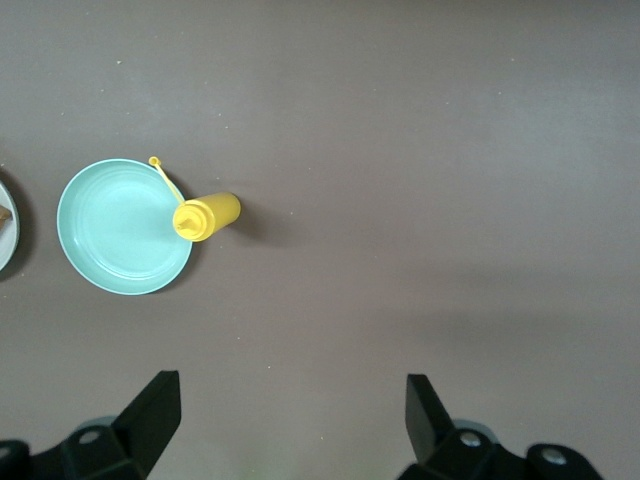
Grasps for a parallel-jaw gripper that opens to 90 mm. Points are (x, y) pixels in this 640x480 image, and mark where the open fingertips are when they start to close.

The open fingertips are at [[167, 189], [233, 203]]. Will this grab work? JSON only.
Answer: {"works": false, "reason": "slips"}

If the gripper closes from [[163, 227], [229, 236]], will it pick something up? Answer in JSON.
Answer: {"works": true}

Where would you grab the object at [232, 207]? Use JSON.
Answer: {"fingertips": [[185, 191], [209, 246]]}

